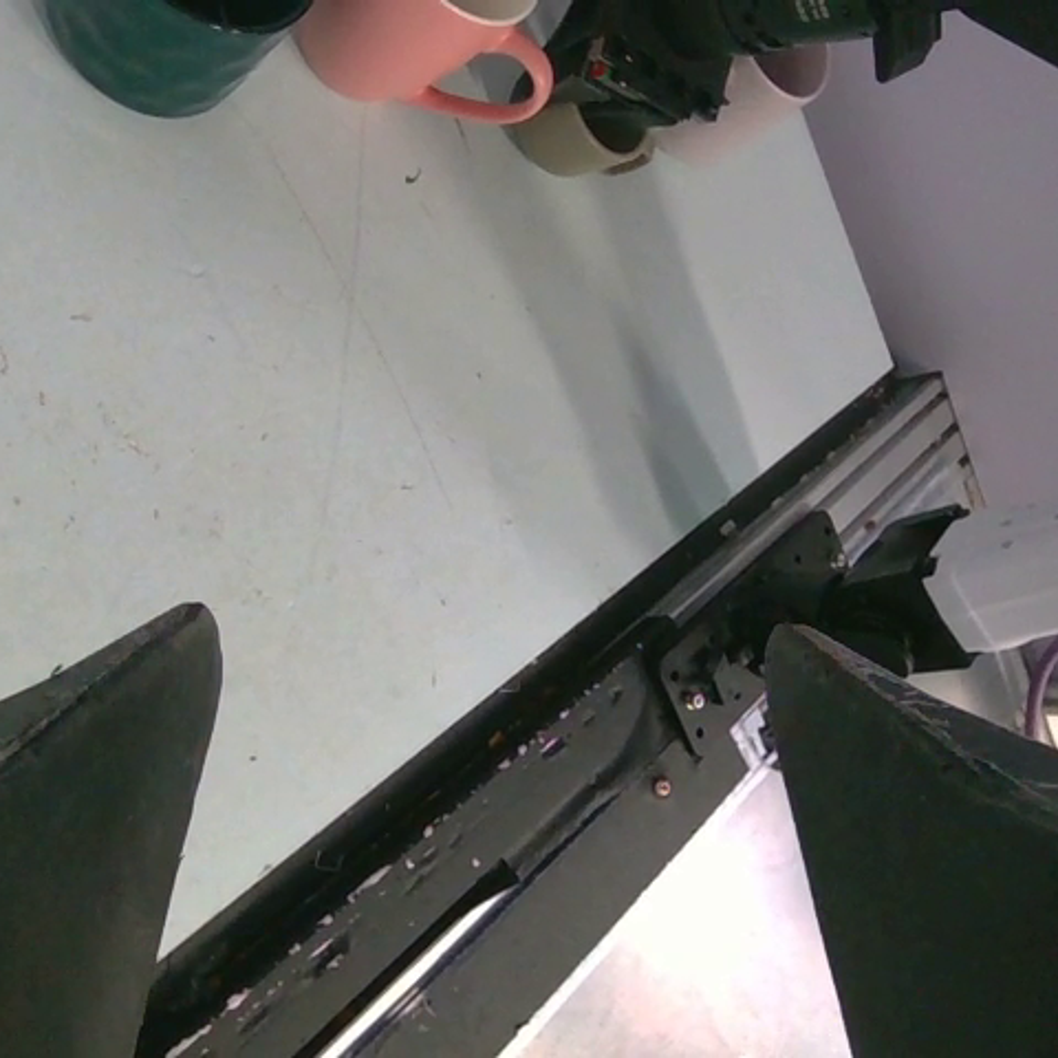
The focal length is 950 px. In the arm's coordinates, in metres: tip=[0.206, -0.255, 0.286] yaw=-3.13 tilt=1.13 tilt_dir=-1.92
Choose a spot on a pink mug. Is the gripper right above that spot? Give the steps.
Pink mug: at (413, 56)
Where the gripper would land: (75, 652)
Offset right in the picture ≈ 0.112 m
Offset up in the picture ≈ 0.259 m
Picture right, in the arm's axes = (cos(yaw), sin(yaw)) = (cos(-3.13), sin(-3.13)) = (-1.000, -0.012)
Picture up, in the arm's axes = (-sin(yaw), cos(yaw)) = (0.012, -1.000)
Move = offset right * picture right + offset up * picture up = 0.112 * (-1.000, -0.012) + 0.259 * (0.012, -1.000) = (-0.109, -0.260) m
Goal = tip + move = (0.206, -0.255) + (-0.109, -0.260) = (0.097, -0.515) m
Length of the move = sqrt((-0.109)^2 + (-0.260)^2) = 0.282 m
Lined up (within 0.02 m)? 0.282 >= 0.02, so no
